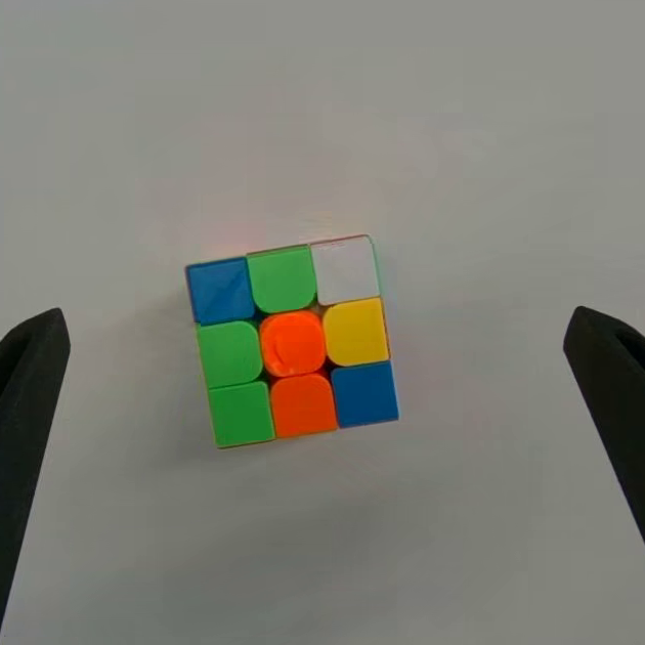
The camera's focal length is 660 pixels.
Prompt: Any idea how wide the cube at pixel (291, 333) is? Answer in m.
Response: 0.056 meters

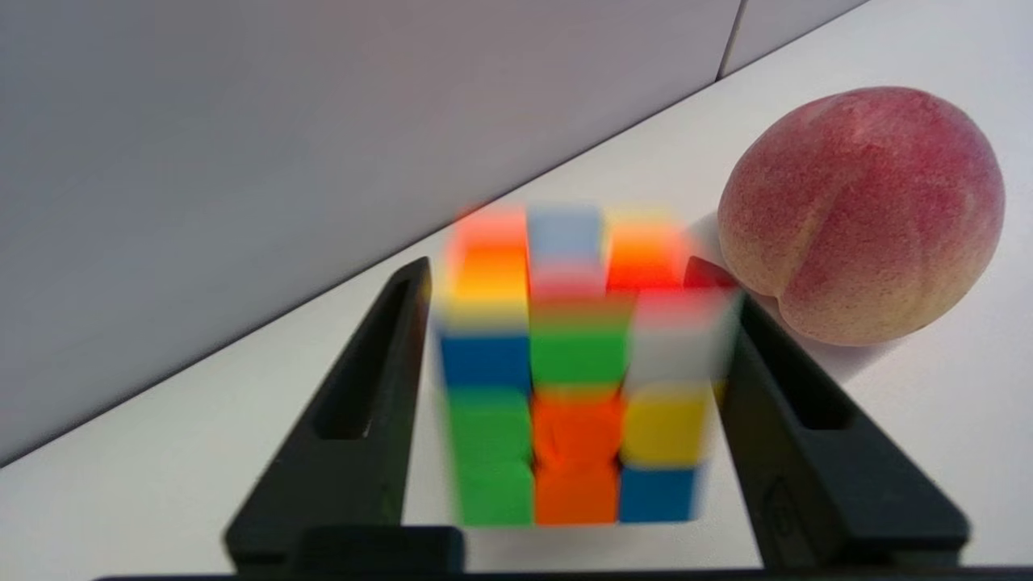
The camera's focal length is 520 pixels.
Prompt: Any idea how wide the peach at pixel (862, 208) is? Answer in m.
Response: 0.069 meters

